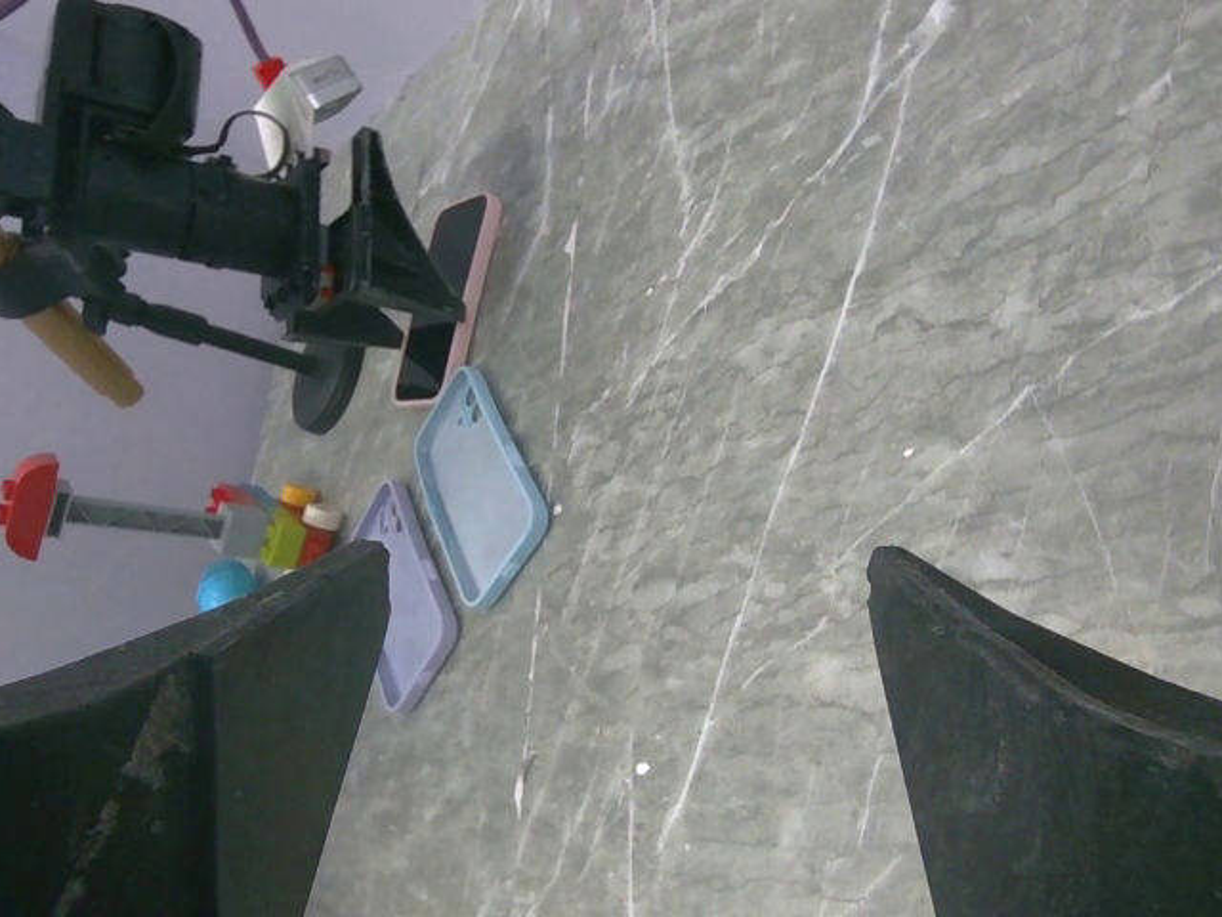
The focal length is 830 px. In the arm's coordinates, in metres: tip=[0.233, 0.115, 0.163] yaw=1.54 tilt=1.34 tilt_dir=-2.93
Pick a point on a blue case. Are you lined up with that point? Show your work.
Blue case: at (482, 495)
Where the gripper would land if lowered straight down: (1014, 646)
Offset right in the image ~ -0.298 m
Offset up in the image ~ 0.116 m
Image right, in the arm's axes = (cos(yaw), sin(yaw)) = (cos(1.54), sin(1.54)) = (0.031, 1.000)
Image up, in the arm's axes = (-sin(yaw), cos(yaw)) = (-1.000, 0.031)
Move = offset right * image right + offset up * image up = -0.298 * (0.031, 1.000) + 0.116 * (-1.000, 0.031) = (-0.125, -0.294) m
Goal = tip + move = (0.233, 0.115) + (-0.125, -0.294) = (0.108, -0.179) m
Distance to move = sqrt((-0.125)**2 + (-0.294)**2) = 0.319 m
Lined up (within 0.02 m)? 0.319 >= 0.02, so no
